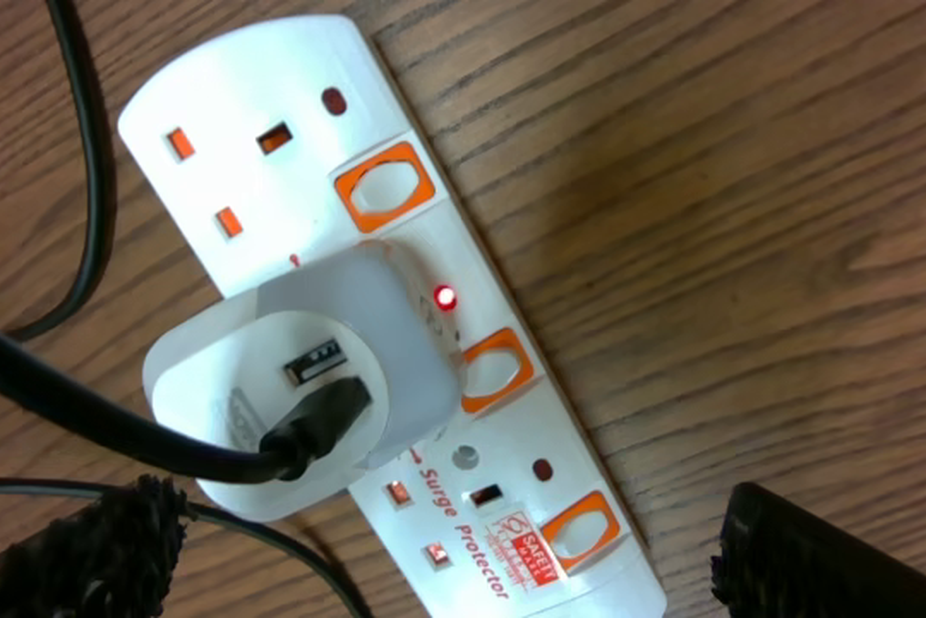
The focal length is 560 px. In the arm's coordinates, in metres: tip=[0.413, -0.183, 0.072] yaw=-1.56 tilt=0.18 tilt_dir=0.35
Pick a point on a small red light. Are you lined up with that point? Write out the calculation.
Small red light: pixel (444, 292)
Spot straight below the gripper: (469, 386)
Gap right in the picture ≈ -0.007 m
Gap up in the picture ≈ 0.024 m
Picture right, in the arm's axes = (cos(yaw), sin(yaw)) = (cos(-1.56), sin(-1.56)) = (0.011, -1.000)
Picture up, in the arm's axes = (-sin(yaw), cos(yaw)) = (1.000, 0.011)
Move = gap right * picture right + gap up * picture up = -0.007 * (0.011, -1.000) + 0.024 * (1.000, 0.011) = (0.024, 0.007) m
Target = tip + move = (0.413, -0.183) + (0.024, 0.007) = (0.437, -0.176) m
Length of the move = sqrt(0.024^2 + 0.007^2) = 0.025 m
Lined up (within 0.02 m)? 0.025 >= 0.02, so no
